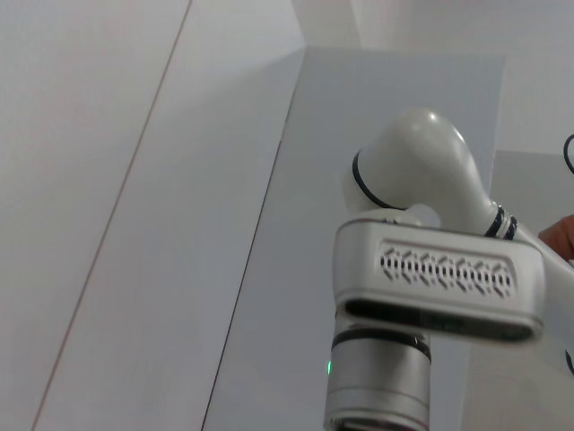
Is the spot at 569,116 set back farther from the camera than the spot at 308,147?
Yep
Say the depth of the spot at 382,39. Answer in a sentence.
The scene depth at the spot at 382,39 is 1.76 metres.
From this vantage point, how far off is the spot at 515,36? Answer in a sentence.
Along the camera's viewing axis, the spot at 515,36 is 1.83 metres out.
